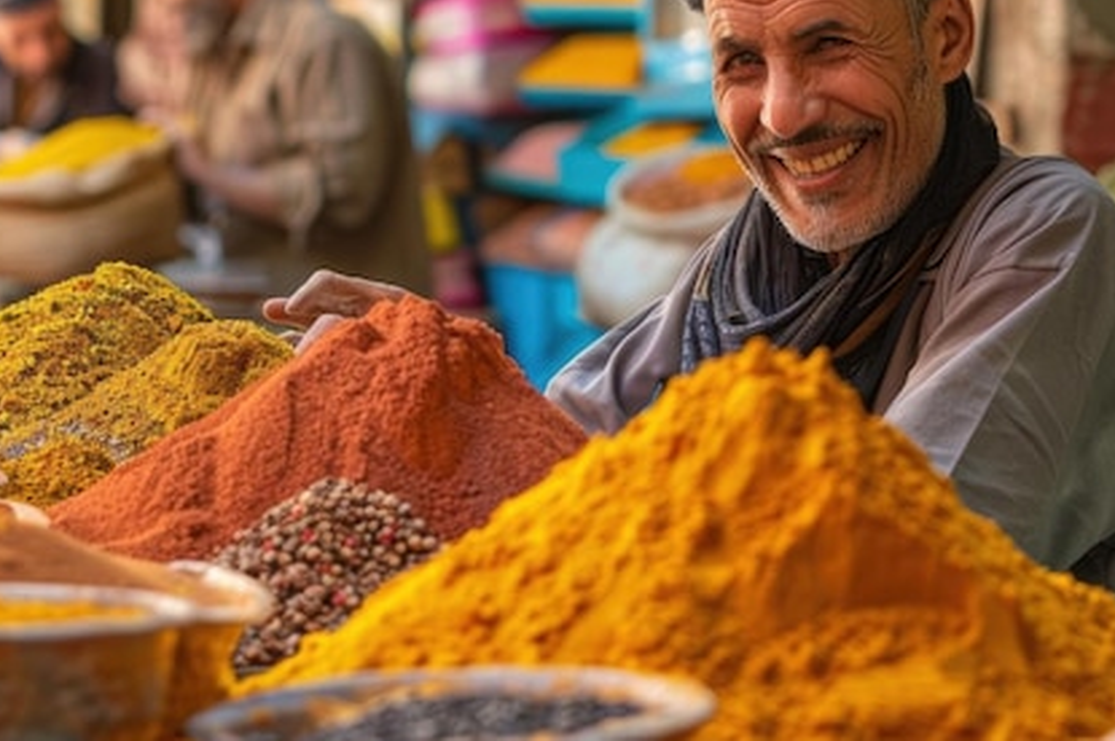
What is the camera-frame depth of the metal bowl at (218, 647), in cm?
135.1
